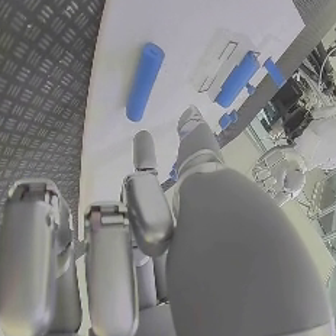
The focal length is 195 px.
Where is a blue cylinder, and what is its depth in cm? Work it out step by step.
Location: (144, 80)
Edge pixels: (131, 121), (155, 45)
Span in pixels = sqrt((155 - 131)^2 + (121 - 45)^2) = 80 px
Physical span: about 5.2 cm
Distance = focal length * physical span / span in pixels = 195 * 5.2 / 80 = 12.7 cm
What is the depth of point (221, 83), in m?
0.210
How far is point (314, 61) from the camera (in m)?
0.668
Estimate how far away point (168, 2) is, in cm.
9.8
